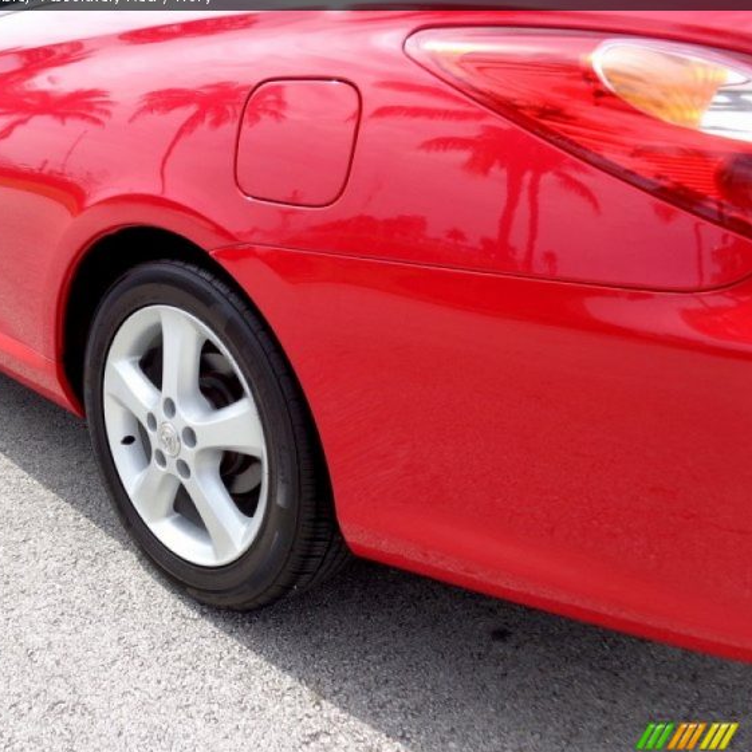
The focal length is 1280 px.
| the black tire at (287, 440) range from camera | 2.19 meters |
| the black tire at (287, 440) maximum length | 0.63 meters |
